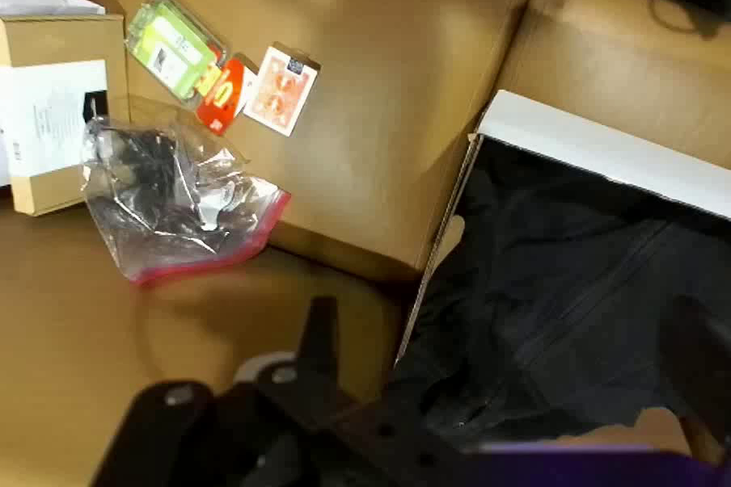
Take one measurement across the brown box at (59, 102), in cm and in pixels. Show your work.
Physical span ≈ 24.2 cm
Opposite edges: (53, 15), (67, 205)
Span in the image = sqrt((67 - 53)^2 + (205 - 15)^2) = 191 px
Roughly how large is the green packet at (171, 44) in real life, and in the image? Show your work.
Physical span ≈ 11.5 cm
Opposite edges: (136, 13), (204, 74)
Span in the image = sqrt((204 - 136)^2 + (74 - 13)^2) = 91 px
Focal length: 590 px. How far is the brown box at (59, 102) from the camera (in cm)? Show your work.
Distance from the camera = focal length * physical span / span in the image = 590 * 24.2 / 191 = 74.8 cm
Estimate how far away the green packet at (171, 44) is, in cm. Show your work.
Distance from the camera = focal length * physical span / span in the image = 590 * 11.5 / 91 = 74.6 cm
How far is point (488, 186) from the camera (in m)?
0.683
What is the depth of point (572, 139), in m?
0.637
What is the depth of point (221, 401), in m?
0.114
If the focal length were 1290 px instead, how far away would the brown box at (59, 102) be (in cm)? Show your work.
Distance from the camera = focal length * physical span / span in the image = 1290 * 24.2 / 191 = 163.4 cm
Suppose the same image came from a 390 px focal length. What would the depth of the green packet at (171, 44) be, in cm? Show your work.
Distance from the camera = focal length * physical span / span in the image = 390 * 11.5 / 91 = 49.3 cm
